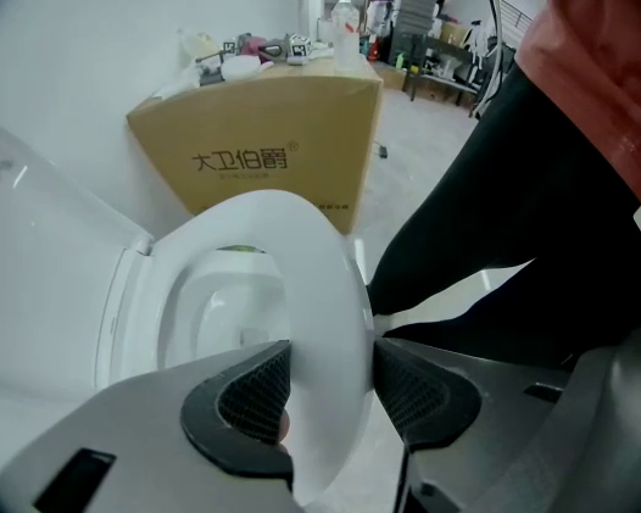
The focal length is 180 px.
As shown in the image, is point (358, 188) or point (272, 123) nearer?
point (272, 123)

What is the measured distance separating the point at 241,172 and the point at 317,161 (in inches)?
9.83

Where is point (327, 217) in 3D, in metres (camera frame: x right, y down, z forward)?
(0.026, -0.155, 0.717)

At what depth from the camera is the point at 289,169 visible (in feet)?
1.721

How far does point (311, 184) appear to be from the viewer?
1.883 feet

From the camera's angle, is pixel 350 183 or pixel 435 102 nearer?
pixel 350 183

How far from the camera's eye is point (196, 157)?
1.583ft

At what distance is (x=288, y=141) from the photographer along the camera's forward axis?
1.444ft

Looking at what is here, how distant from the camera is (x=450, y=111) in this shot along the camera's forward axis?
4.864 ft

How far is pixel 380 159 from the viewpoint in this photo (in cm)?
103.5

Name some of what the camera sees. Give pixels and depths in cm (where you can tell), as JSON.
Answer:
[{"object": "bowl", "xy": [219, 306]}, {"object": "cardboard box", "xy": [262, 149], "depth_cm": 46.1}, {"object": "white toilet seat", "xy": [300, 256]}, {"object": "lid", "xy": [6, 268]}]

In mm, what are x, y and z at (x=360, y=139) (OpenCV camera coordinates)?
(102, -304, 421)

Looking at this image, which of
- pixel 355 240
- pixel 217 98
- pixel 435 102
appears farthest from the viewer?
pixel 435 102

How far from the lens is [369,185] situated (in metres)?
0.938

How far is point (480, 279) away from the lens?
2.430 feet

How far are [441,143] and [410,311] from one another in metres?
1.358

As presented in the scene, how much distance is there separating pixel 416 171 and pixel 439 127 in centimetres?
85.2

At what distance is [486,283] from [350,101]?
99.9cm
